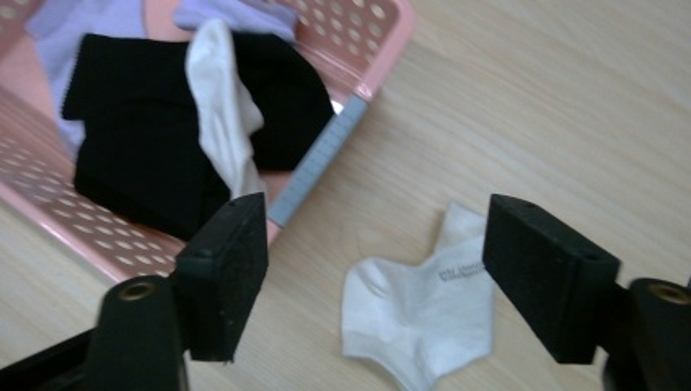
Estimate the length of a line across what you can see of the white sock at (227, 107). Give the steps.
True size ≈ 3.8 cm
Edges: (198, 113), (253, 102)
Size in the image = sqrt((253 - 198)^2 + (113 - 102)^2) = 56 px
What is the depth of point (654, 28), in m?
0.287
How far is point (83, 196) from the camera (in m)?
0.233
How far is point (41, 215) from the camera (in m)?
0.176
